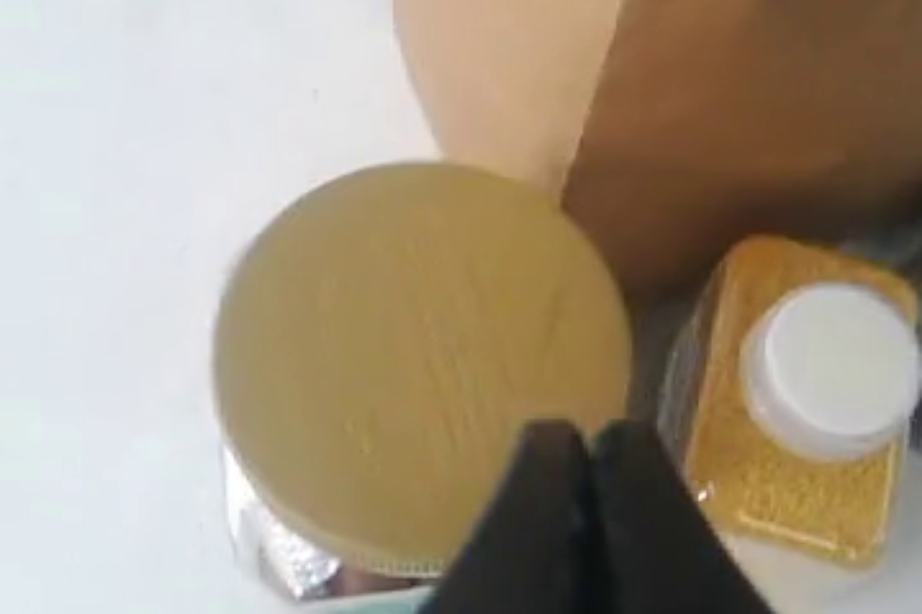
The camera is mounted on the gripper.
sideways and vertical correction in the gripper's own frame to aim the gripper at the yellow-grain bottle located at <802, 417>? Right 5.1 cm; down 8.0 cm
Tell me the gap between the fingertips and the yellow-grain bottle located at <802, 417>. Approx. 17.6 cm
